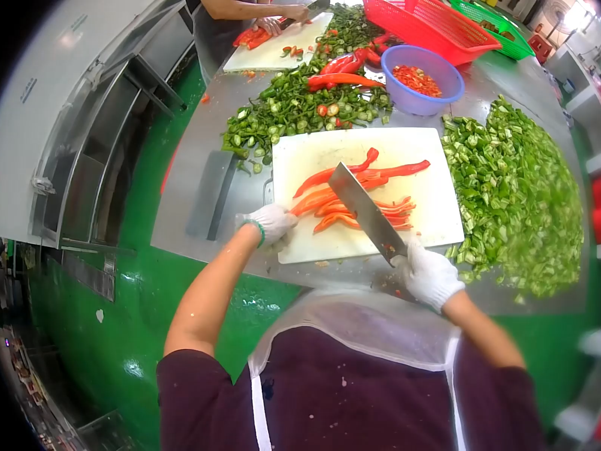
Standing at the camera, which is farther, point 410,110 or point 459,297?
point 410,110

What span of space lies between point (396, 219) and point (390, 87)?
1.222ft

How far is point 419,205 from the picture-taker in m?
0.48

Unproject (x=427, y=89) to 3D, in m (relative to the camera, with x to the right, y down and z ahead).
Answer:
(0.373, -0.425, 0.537)

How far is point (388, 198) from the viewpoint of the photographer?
491 millimetres

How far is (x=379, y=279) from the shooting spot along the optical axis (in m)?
0.47

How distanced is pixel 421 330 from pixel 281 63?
81.0 centimetres

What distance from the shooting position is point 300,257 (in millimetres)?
494

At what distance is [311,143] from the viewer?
1.769ft

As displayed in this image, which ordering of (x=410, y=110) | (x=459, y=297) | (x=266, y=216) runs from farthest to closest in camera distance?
(x=410, y=110) → (x=266, y=216) → (x=459, y=297)

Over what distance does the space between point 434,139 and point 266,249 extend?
0.50 meters

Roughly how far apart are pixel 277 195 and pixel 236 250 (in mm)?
226

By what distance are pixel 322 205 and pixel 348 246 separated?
10.3 cm

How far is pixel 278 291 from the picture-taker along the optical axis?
137.0 cm

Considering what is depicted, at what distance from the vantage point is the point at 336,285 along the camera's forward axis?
0.48m

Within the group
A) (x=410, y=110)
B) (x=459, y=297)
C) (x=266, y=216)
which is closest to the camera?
(x=459, y=297)

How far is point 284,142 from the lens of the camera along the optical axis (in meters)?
0.55

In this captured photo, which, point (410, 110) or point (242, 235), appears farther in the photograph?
point (410, 110)

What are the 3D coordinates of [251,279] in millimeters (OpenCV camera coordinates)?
(-326, 345, 1455)

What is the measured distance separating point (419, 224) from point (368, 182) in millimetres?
150

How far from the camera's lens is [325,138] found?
536 millimetres

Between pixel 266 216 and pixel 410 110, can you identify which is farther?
pixel 410 110

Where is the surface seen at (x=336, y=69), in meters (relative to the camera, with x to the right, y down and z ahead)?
(0.092, -0.457, 0.553)
